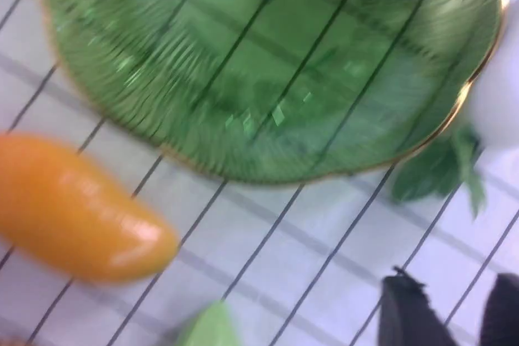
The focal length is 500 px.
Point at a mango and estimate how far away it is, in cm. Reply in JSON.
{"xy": [58, 207], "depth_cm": 25.7}
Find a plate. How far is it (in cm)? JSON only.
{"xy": [257, 63], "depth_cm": 30.7}
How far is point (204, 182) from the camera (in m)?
0.298
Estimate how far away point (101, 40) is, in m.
0.298
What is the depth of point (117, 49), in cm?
30.2
